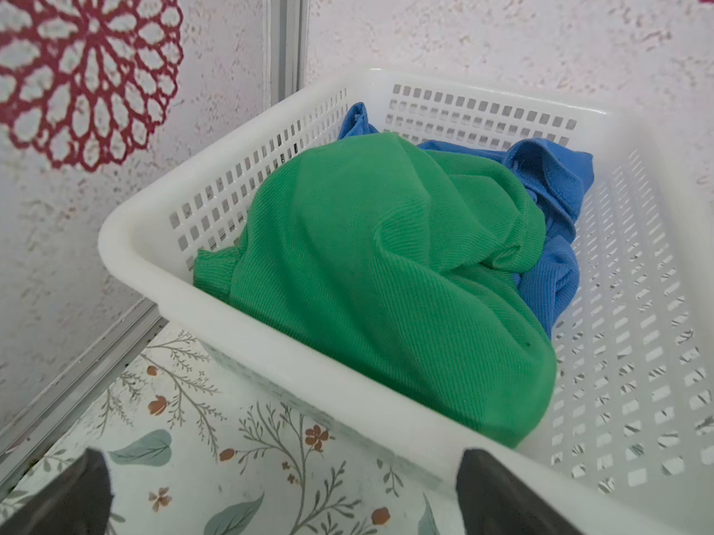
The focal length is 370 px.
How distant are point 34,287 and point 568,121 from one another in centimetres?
43.8

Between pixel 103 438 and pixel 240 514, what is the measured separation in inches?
3.44

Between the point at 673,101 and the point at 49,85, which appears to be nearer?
the point at 49,85

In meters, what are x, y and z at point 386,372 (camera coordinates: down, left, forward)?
(0.045, -0.012, 0.175)

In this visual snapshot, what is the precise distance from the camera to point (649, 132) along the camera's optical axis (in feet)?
1.020

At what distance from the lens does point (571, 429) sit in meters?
0.206

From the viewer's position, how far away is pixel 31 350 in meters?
0.223

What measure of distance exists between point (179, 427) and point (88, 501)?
13.7cm

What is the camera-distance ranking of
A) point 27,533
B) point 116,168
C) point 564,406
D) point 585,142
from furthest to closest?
point 585,142, point 116,168, point 564,406, point 27,533

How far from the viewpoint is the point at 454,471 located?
109 millimetres

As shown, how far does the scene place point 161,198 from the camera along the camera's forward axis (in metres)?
0.183

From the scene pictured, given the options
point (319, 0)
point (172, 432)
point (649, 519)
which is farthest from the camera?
point (319, 0)

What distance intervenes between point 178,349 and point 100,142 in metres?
0.147

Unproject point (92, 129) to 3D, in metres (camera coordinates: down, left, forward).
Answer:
(-0.088, 0.181, 0.224)

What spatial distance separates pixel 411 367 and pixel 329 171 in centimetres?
11.3

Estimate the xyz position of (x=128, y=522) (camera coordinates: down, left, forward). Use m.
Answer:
(0.116, 0.111, 0.165)

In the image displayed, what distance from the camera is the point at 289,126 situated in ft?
0.929

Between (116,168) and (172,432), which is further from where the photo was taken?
(116,168)

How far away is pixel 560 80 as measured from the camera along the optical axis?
0.382 m

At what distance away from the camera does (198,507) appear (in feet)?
0.577

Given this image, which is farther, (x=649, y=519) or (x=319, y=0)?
(x=319, y=0)

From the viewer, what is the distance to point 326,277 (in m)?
0.185

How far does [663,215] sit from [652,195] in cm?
2.6
